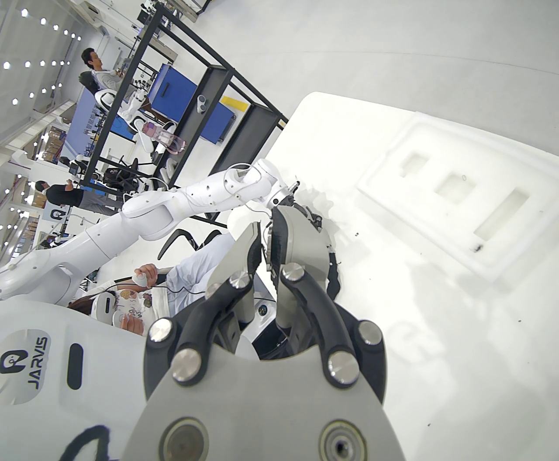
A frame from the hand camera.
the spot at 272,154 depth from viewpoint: 0.789 m
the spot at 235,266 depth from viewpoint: 0.098 m
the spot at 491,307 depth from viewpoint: 0.308 m
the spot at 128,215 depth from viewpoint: 0.513 m
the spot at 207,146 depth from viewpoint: 2.704 m
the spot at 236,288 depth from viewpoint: 0.084 m
